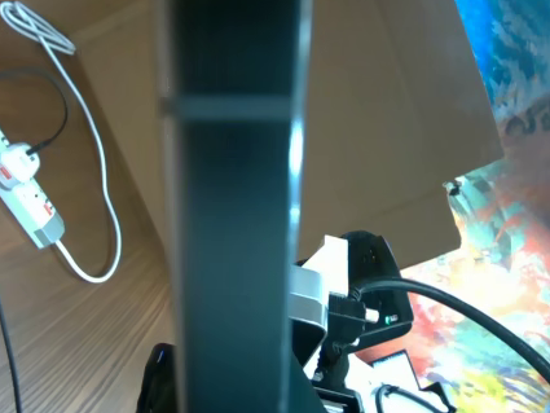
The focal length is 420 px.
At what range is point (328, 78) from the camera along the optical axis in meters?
0.908

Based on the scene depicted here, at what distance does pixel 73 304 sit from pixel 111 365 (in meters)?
0.121

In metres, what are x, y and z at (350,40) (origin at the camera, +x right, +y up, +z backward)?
(0.156, 0.348, -0.891)

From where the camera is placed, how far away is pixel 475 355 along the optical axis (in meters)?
2.488

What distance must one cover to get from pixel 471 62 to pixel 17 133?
86.1 cm

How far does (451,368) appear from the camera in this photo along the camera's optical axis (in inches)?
99.07

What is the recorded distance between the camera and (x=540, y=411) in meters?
2.530

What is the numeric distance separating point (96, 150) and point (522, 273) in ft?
8.052

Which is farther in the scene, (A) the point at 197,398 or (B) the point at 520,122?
(B) the point at 520,122

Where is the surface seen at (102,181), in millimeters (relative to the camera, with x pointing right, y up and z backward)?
(-350, 50, -829)

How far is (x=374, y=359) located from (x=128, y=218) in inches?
76.15

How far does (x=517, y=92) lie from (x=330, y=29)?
183.5 cm

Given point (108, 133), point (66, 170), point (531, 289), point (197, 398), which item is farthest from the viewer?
point (531, 289)

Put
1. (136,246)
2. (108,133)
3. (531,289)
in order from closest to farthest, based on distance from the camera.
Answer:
(136,246) → (108,133) → (531,289)

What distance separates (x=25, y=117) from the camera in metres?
0.670

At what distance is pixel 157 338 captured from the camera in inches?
32.55

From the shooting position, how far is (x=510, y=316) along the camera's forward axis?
8.241ft

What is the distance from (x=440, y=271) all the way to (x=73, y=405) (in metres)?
2.325

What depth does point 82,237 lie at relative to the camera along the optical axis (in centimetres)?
70.6

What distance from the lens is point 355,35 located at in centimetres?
88.9

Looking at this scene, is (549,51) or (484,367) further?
(484,367)

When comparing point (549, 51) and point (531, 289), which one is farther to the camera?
point (531, 289)

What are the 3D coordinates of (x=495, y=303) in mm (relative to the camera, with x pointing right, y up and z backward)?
(1270, -563, -2506)
